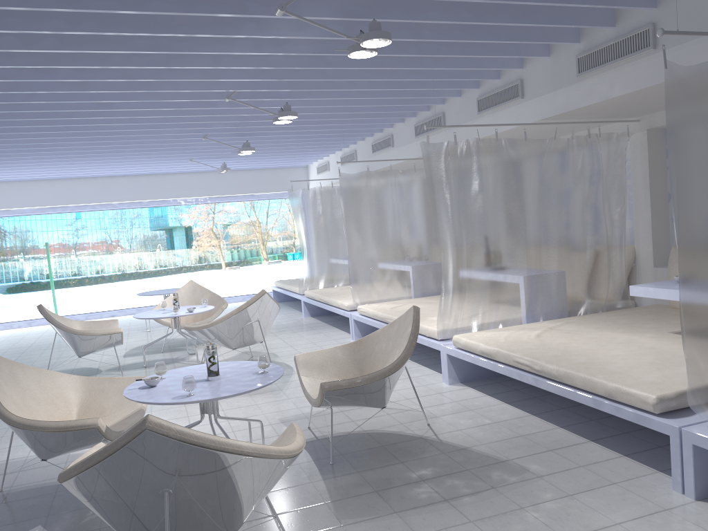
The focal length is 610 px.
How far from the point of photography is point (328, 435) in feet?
12.4

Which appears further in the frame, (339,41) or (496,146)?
(496,146)

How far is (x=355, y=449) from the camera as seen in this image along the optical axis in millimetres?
3523

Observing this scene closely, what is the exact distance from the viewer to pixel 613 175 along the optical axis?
523 cm

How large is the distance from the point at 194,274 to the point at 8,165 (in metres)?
4.83

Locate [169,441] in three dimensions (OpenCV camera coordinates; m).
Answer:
(-0.56, 0.54, 1.88)

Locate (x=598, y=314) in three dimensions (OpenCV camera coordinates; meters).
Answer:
(1.95, 0.40, 4.90)

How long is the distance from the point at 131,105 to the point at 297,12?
8.57 ft

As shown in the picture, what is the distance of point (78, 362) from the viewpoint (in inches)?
269

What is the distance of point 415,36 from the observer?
13.2 ft

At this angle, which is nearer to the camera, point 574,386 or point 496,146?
point 574,386

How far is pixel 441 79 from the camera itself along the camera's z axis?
5.24m

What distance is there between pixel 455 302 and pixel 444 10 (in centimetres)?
210

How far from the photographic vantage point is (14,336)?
30.9ft

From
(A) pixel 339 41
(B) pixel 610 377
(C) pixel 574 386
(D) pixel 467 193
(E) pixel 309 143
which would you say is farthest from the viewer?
(E) pixel 309 143

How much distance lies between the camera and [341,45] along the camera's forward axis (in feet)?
13.8

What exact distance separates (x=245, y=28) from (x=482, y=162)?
2058 millimetres

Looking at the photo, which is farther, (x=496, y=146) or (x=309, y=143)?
(x=309, y=143)

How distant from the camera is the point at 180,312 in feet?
20.4

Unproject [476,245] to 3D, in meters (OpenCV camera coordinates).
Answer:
(0.96, -0.16, 4.79)

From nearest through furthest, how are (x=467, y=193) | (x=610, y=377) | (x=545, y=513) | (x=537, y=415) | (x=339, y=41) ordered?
1. (x=545, y=513)
2. (x=610, y=377)
3. (x=537, y=415)
4. (x=339, y=41)
5. (x=467, y=193)

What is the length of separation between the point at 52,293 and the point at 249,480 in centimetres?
1133

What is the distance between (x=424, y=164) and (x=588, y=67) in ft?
4.37
